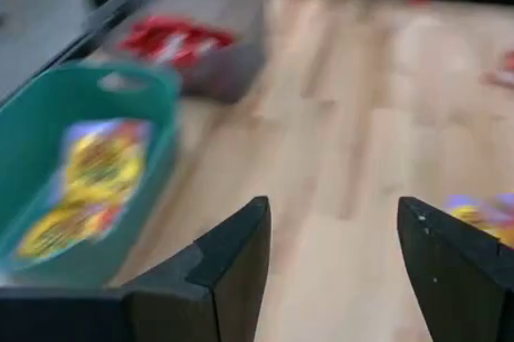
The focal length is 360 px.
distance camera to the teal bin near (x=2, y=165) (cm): 31.8
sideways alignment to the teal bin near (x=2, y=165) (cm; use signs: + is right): -27.8
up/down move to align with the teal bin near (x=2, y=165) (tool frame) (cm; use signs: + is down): 6.8
